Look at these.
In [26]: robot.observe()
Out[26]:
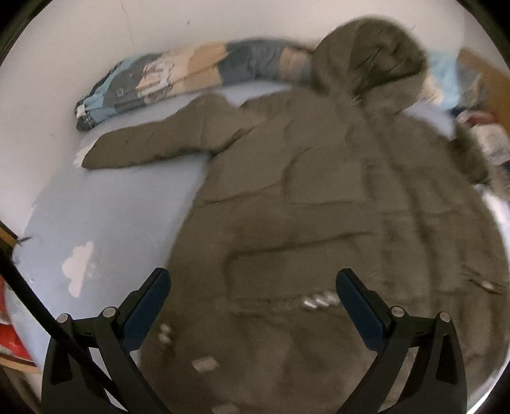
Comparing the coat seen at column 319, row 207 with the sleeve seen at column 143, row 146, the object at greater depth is the sleeve.
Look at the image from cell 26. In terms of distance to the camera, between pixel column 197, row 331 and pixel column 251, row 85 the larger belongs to pixel column 251, row 85.
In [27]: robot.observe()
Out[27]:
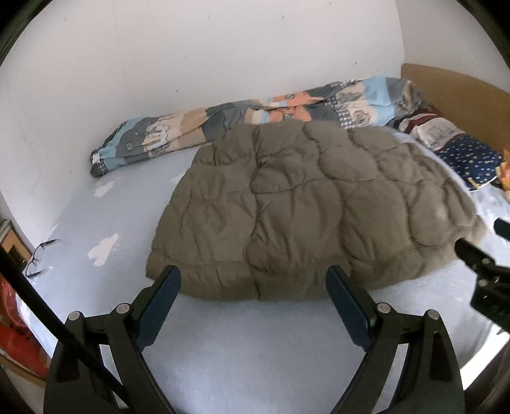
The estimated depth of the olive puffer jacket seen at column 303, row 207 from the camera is 21 centimetres.
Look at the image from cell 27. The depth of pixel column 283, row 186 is 24 centimetres.
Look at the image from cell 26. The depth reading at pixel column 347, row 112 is 29 centimetres.
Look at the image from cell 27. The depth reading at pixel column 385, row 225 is 17 centimetres.
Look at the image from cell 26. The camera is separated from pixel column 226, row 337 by 13 centimetres.
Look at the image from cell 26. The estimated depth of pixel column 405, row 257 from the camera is 14 centimetres.
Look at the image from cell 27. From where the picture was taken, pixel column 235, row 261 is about 19 centimetres away.
